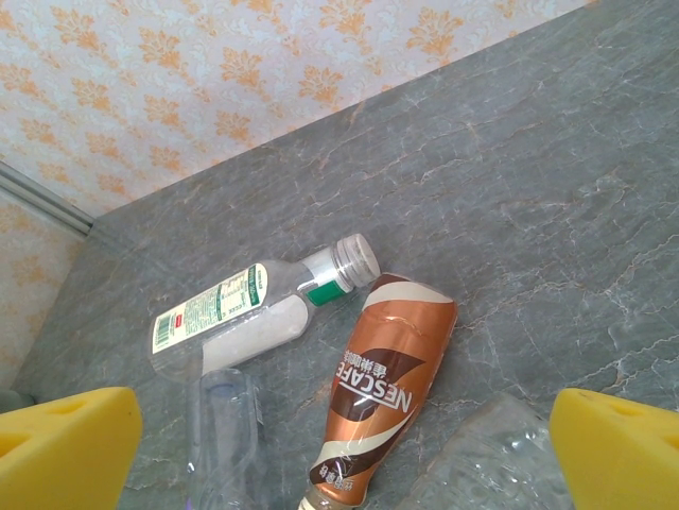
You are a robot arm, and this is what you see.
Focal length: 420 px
How far is the bottle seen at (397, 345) from the fingertips along the camera's axes (x right, y down, z forward)? Express x, y, z in inches as the signed offset from the fingertips to it.
Answer: (1.2, 0.8, 5.8)
Along the camera's axes (x right, y down, z forward), how many inches is the white label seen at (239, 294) from the gripper's fingertips in x, in y, and in z? Make each value positive if it lies on that axis's positive side of the fingertips.
Answer: (-3.3, 0.0, 9.2)
